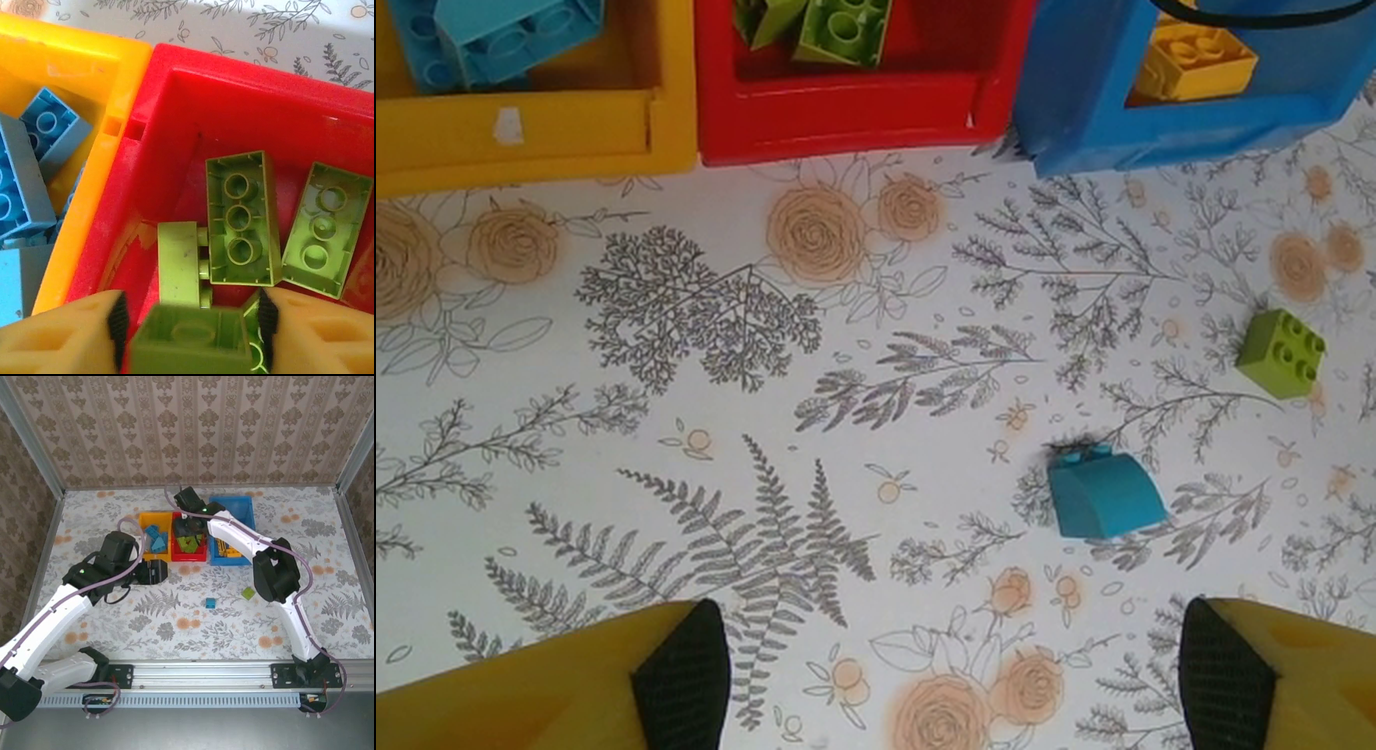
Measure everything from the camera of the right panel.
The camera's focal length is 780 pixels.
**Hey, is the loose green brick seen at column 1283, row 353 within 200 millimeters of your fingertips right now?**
nope

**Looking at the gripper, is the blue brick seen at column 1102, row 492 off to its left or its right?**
Pretty sure it's right.

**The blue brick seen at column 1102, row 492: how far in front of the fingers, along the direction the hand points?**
Approximately 18.2 centimeters.

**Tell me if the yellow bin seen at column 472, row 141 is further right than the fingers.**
nope

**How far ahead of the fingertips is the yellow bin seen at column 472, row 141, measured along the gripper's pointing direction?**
About 16.2 centimeters along the axis.

